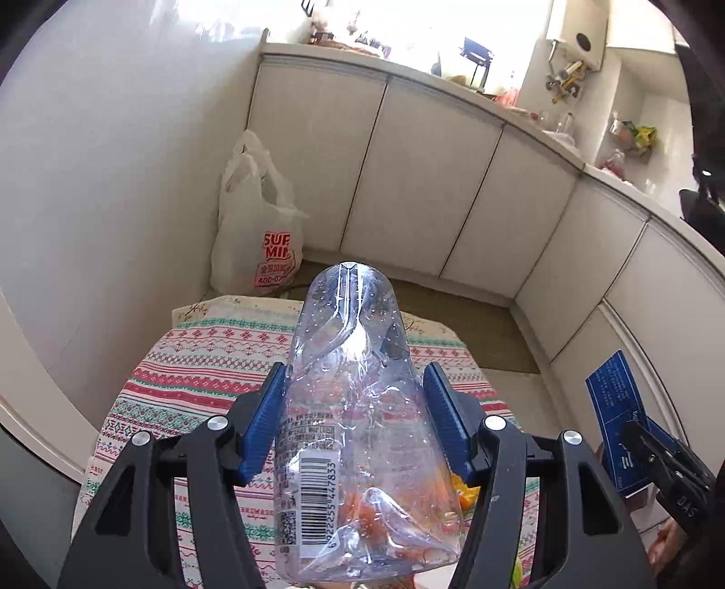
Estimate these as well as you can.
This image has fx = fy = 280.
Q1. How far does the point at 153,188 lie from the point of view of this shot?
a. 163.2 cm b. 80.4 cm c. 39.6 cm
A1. c

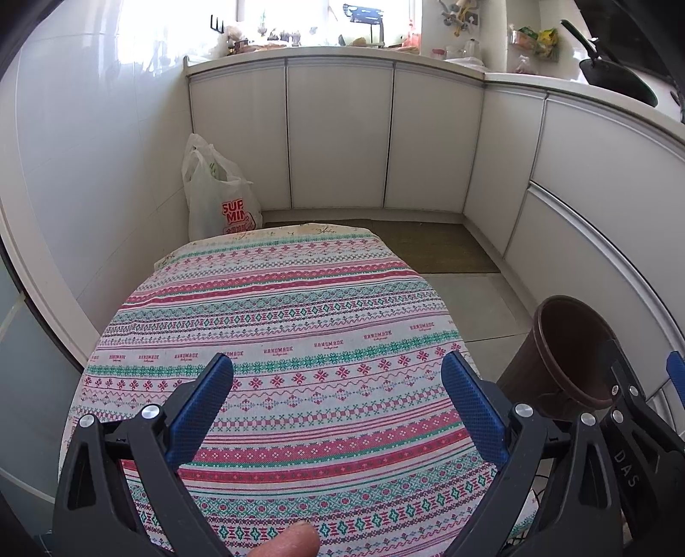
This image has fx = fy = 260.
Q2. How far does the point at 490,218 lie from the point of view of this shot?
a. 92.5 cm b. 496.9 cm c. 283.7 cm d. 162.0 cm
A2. a

